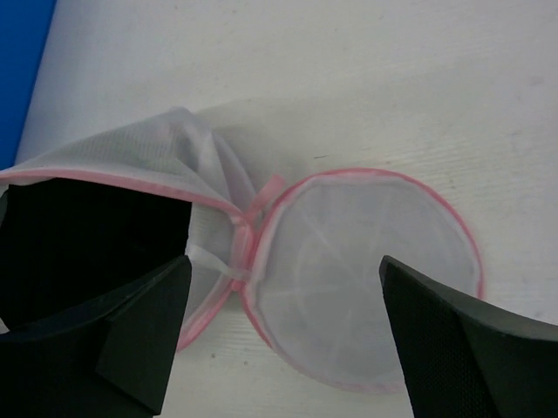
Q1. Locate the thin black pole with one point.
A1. No thin black pole in this image

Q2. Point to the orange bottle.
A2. No orange bottle visible

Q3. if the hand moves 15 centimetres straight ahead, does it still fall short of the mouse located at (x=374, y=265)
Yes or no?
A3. Mouse not visible

